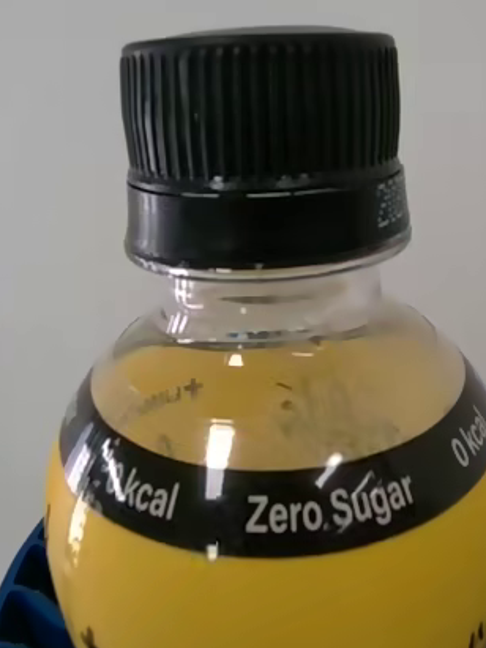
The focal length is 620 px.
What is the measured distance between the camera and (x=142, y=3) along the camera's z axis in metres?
0.273

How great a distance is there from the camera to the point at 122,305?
34.3cm

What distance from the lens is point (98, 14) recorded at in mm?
284

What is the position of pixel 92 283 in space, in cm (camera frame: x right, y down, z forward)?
(-8.2, -2.3, 34.4)

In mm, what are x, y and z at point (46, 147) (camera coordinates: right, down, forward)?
(-102, -92, 322)

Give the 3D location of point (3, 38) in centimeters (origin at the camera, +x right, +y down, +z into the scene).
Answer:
(-12.0, -14.4, 30.7)

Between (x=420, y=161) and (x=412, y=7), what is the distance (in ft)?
0.202

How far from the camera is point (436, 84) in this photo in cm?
23.7

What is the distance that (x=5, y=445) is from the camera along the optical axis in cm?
40.4

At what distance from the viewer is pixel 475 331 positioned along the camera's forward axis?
26.5cm

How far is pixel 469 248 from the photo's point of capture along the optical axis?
25.5 cm

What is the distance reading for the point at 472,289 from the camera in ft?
0.852

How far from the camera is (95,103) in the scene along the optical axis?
30.2 centimetres
